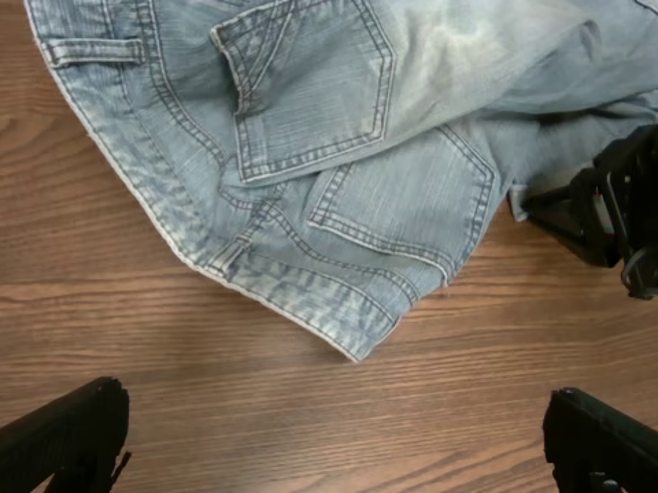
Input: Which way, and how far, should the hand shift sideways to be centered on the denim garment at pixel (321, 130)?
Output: Left 1.3 centimeters
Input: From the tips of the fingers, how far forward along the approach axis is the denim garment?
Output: 25.8 centimeters
